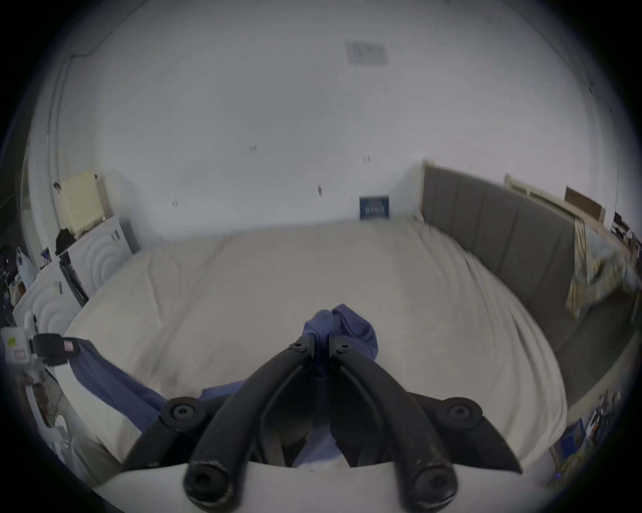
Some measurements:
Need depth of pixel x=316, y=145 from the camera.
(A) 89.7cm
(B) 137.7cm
(A)
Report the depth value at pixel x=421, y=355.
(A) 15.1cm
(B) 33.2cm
(B)
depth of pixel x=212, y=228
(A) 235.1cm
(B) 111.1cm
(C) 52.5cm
(B)
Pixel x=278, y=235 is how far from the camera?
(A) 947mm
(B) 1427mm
(A)
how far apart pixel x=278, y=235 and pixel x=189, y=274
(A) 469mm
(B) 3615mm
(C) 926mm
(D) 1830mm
(A)
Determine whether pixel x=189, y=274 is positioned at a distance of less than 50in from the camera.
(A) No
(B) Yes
(B)
